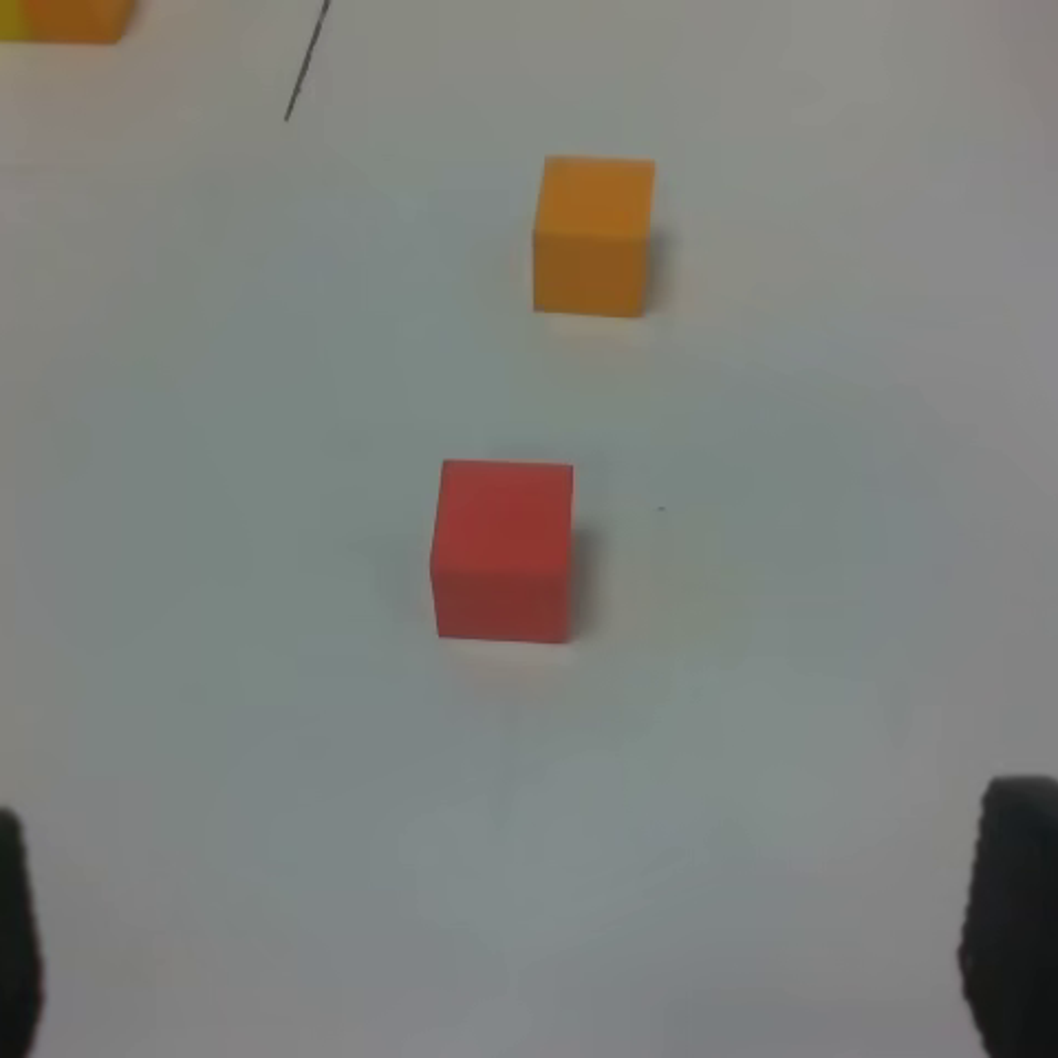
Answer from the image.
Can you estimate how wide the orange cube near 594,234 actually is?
4.0 cm
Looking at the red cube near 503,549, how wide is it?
4.0 cm
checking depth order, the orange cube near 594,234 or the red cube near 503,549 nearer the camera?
the red cube
